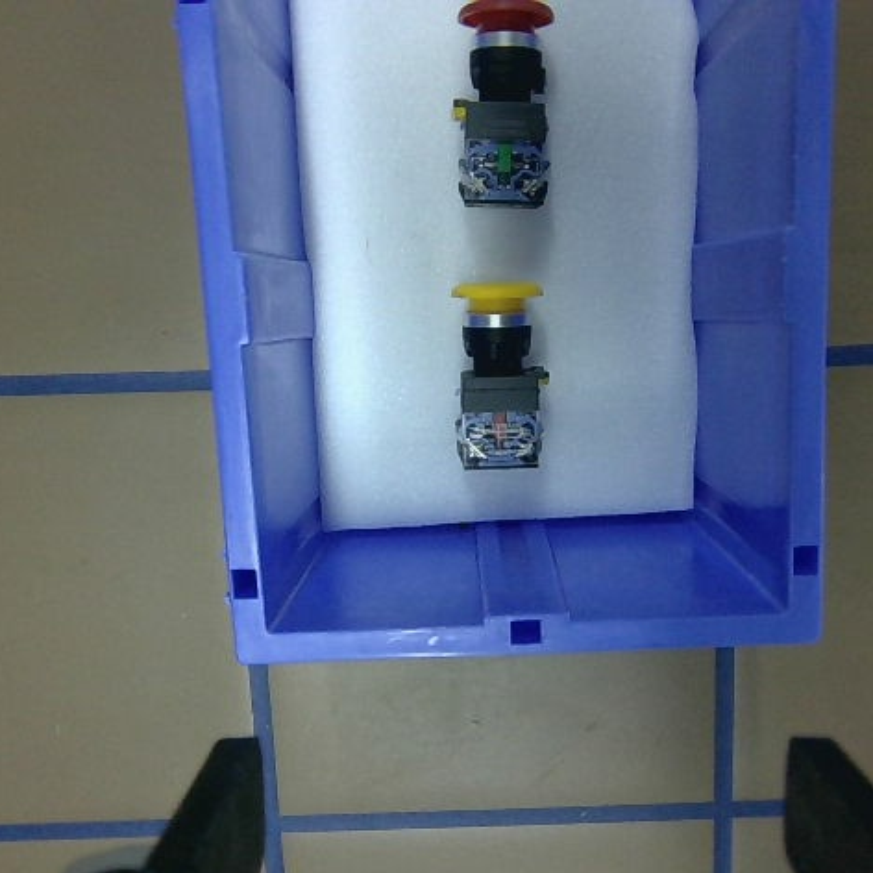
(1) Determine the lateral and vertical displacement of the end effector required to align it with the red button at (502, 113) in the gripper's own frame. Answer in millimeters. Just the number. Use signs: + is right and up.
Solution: 1, 168
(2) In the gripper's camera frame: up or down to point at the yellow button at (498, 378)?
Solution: up
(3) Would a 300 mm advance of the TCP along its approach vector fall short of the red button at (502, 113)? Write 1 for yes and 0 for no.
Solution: 0
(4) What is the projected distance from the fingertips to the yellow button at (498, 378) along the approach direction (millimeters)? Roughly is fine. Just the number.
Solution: 206
